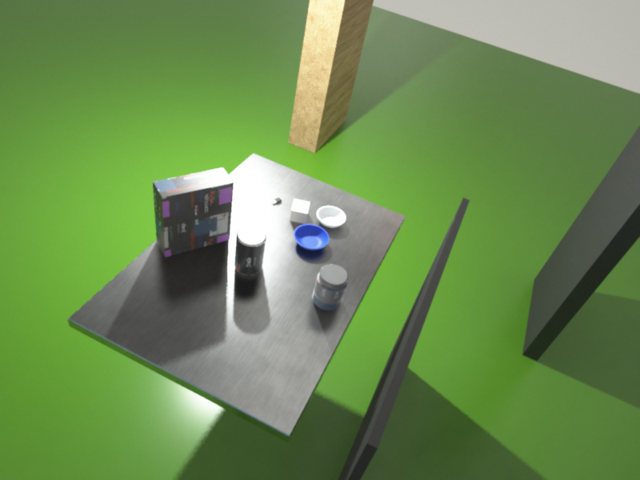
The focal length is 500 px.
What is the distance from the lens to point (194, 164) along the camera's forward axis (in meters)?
2.685

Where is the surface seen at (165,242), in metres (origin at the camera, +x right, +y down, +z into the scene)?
(-0.382, 0.007, 1.239)

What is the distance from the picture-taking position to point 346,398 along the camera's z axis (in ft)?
5.989

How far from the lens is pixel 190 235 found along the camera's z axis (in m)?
1.268

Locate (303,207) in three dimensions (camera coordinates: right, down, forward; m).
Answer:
(-0.047, -0.094, 1.449)

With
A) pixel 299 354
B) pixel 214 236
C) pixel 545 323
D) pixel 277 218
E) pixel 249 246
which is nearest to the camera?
pixel 299 354

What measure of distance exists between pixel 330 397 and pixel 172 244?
0.893 metres

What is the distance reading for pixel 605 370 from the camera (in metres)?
2.136

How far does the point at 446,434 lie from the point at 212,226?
114.6 cm

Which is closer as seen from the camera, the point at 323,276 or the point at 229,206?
the point at 323,276

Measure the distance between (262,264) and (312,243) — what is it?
17.4 centimetres

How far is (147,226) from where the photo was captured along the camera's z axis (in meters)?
2.289

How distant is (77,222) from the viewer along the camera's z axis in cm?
223.2

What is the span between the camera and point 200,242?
130.6cm

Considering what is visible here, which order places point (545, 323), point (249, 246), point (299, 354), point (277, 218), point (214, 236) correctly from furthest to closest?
point (545, 323), point (277, 218), point (214, 236), point (249, 246), point (299, 354)

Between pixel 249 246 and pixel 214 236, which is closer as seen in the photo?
pixel 249 246

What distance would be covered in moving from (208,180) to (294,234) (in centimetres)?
28.9

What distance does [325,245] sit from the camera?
1.371 meters

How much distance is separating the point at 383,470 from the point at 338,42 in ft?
6.465

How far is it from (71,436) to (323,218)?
1.040m

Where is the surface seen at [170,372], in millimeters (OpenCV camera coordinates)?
(-313, 276, 1045)

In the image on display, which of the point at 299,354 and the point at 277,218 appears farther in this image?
the point at 277,218

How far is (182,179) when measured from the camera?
3.941 feet
